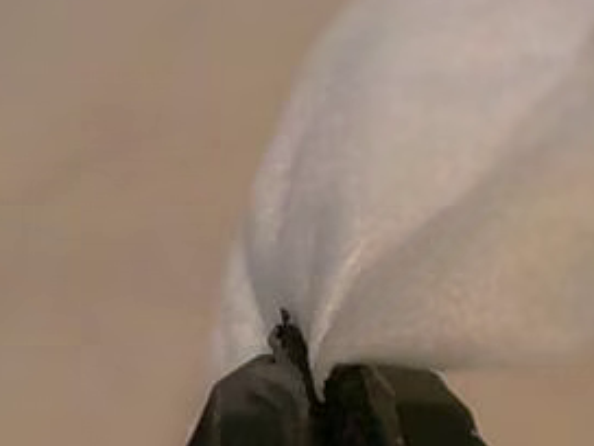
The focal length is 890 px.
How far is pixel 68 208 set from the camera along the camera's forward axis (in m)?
0.349

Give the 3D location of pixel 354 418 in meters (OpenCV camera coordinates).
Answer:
(0.005, 0.017, 0.075)

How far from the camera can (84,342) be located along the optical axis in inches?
12.23

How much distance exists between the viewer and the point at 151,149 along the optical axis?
0.370 metres

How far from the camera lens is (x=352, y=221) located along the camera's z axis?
117 mm

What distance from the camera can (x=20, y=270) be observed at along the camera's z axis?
1.076ft

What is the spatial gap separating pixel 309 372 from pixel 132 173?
287 mm

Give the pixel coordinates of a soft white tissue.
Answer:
[483,200]

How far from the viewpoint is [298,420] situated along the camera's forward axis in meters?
0.076

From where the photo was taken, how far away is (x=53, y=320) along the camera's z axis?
1.034 ft

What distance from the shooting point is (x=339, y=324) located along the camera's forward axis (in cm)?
9.3

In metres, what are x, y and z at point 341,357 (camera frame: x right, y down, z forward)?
(0.004, 0.014, 0.090)
